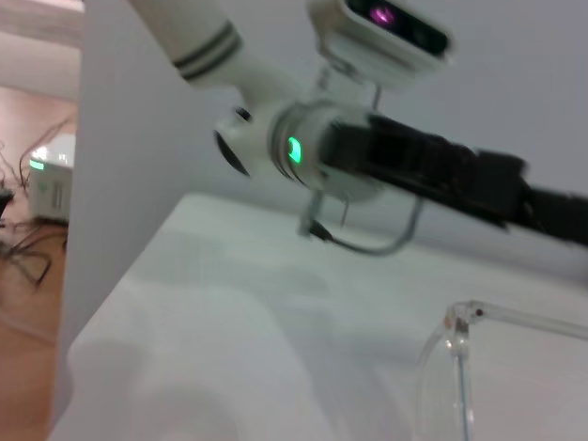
I'd like to know the distance between the point at 131,345 and the point at 75,197. (in m) Reply in plain English.
The vector from the point at 131,345 to the point at 75,197 has a length of 0.449 m.
Depth reading at the point at 239,400? (in m) Reply in plain English.
From the viewpoint of this photo, the point at 239,400 is 0.428 m away.
closer one? the point at 75,197 / the point at 10,49
Reply in plain English.
In the comparison between the point at 75,197 and the point at 10,49, the closer to the camera is the point at 75,197.
What's the range from the camera to the point at 479,357? (in m) Reply in plain English.
Along the camera's viewing axis, the point at 479,357 is 0.577 m out.
